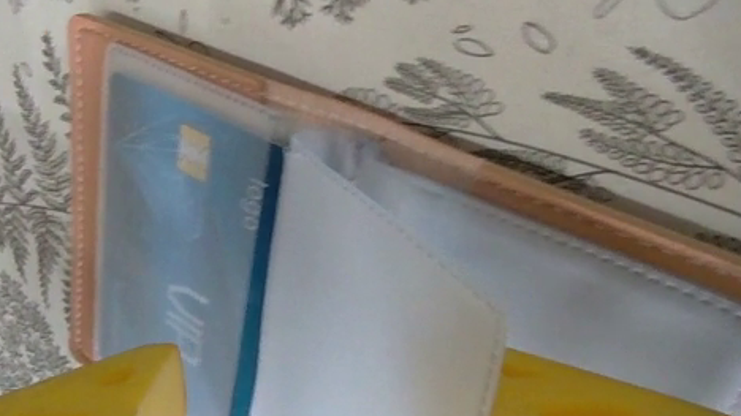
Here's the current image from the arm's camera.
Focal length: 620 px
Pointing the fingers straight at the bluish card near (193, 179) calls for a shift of 2.5 centimetres left and 0.7 centimetres up.
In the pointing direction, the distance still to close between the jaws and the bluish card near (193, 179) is 4.8 centimetres.
